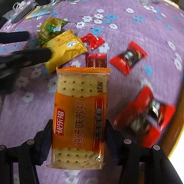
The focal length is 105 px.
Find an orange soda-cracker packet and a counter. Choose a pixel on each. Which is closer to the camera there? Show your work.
Orange soda-cracker packet: pixel (80, 118), depth ≈ 10.4 cm
Counter: pixel (135, 34), depth ≈ 16.9 cm
Compare the depths: 10.4 < 16.9
Closer: orange soda-cracker packet
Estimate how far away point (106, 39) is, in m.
0.174
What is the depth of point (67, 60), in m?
0.164
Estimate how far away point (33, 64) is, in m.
0.101
